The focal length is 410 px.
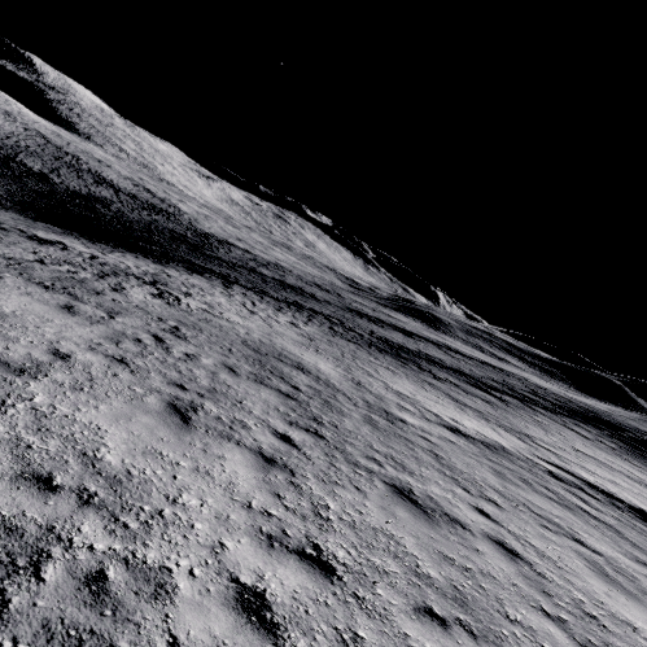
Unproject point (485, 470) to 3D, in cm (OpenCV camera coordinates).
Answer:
(456, 414, 1114)

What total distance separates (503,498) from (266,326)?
1571 cm

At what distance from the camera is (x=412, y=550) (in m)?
5.29

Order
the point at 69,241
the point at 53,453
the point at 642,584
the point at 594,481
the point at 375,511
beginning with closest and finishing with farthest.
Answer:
the point at 53,453
the point at 375,511
the point at 642,584
the point at 594,481
the point at 69,241

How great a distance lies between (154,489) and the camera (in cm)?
450

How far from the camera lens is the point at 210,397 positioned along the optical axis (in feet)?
26.8

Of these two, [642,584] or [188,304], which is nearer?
[642,584]

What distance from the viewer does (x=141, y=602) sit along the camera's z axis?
9.98ft

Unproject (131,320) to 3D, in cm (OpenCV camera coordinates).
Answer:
(-543, -1, 1214)

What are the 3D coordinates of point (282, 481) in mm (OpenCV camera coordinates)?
(-585, 2288, 5817)

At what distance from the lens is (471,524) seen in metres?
6.89

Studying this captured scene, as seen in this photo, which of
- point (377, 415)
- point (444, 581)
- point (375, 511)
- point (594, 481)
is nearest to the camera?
point (444, 581)

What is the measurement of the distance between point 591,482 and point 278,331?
15875mm

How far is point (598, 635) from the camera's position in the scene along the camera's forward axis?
4962 mm

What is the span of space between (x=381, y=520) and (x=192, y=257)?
168ft

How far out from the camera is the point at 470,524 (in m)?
6.87

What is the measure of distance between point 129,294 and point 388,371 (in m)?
13.7

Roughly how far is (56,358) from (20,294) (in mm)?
4339

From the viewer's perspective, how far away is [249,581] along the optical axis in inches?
144

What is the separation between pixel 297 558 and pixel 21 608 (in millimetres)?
2395

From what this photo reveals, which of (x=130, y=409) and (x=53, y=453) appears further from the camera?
(x=130, y=409)

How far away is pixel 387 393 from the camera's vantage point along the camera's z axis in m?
16.8

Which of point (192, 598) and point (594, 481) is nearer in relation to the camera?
point (192, 598)
